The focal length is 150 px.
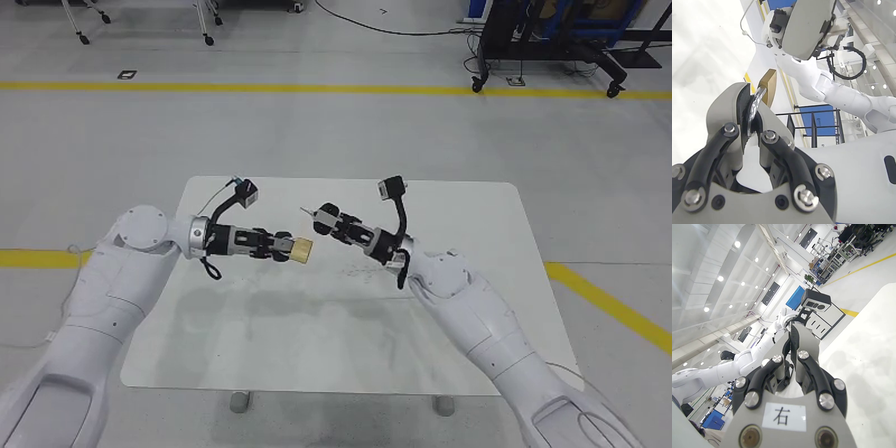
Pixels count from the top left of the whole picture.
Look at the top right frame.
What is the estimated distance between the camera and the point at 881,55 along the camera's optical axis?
6237 mm

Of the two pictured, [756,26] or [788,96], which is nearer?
[756,26]

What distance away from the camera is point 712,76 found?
1.289ft

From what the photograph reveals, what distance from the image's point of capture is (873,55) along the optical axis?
6308mm

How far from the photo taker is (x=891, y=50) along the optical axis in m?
6.183

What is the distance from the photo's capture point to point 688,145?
12.33 inches

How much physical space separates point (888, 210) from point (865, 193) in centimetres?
5.6

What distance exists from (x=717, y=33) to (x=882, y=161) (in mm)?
588

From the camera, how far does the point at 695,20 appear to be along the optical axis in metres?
0.328

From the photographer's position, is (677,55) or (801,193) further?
(677,55)

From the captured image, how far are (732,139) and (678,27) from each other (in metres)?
0.340

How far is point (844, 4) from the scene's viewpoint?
22.917 ft

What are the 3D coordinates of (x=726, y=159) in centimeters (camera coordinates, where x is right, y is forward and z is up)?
(-3.3, 8.4, -2.7)

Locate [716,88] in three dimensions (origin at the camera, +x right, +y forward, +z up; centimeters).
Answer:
(-19.5, 41.0, 6.7)

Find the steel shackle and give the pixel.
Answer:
(754,101)

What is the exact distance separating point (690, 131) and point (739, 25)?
1.547ft

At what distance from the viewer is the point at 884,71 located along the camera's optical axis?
6.039 meters
